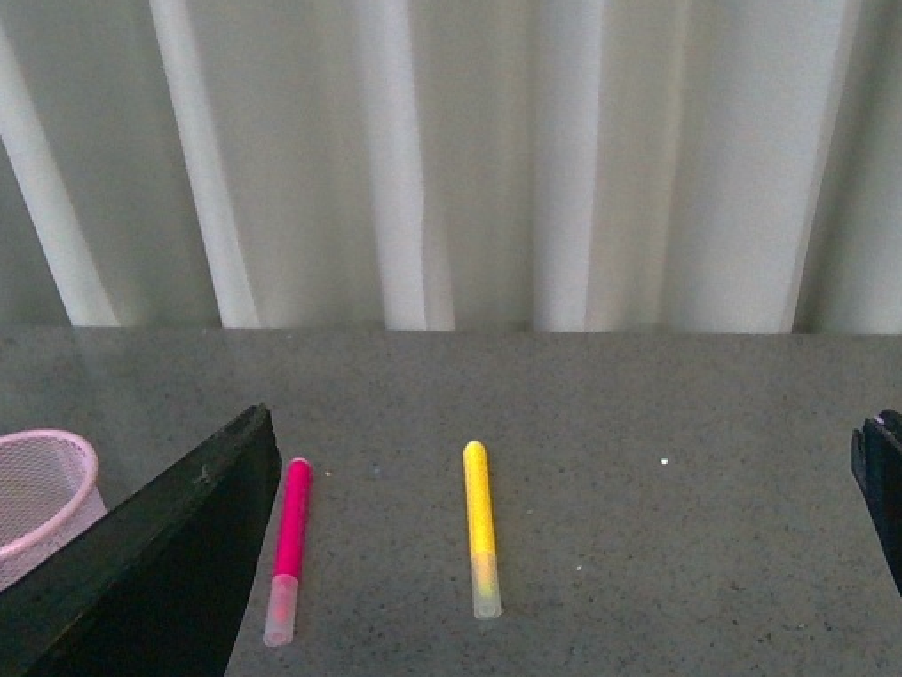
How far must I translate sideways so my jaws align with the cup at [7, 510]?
From here, 11.0 in left.
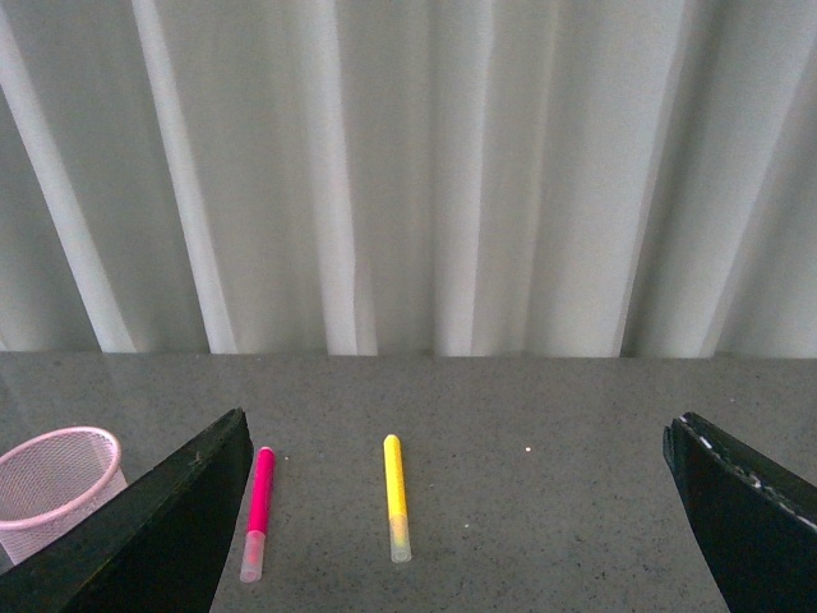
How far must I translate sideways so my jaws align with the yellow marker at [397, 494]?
From here, 0.7 in left.
